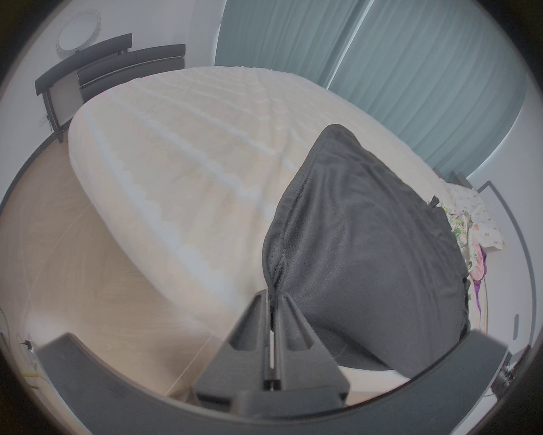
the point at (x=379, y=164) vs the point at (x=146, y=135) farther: The point at (x=379, y=164)
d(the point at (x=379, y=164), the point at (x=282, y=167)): 20.9 centimetres
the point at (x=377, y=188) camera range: 19.7 centimetres
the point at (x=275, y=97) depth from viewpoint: 33.2 centimetres
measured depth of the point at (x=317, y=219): 13.8 centimetres
